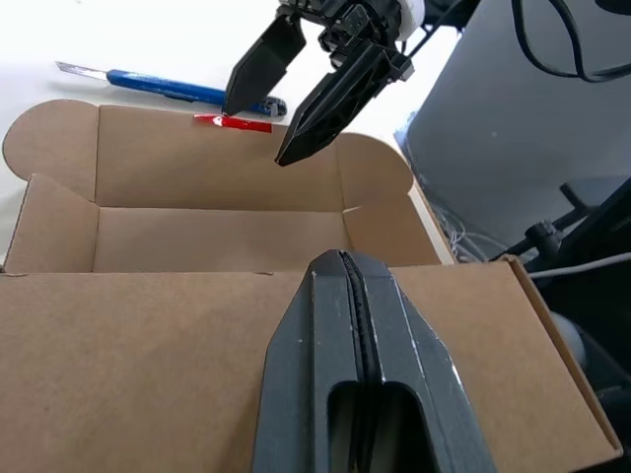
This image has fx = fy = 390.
Query: closer to camera: pixel (79, 347) or the red tape at (234, 122)?
Result: Pixel (79, 347).
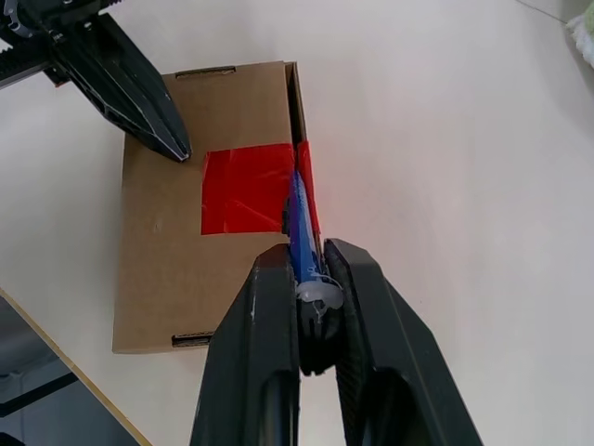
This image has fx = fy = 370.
Query: closer to camera: the blue cutter at (299, 228) or pixel (149, 424)?
Result: The blue cutter at (299, 228).
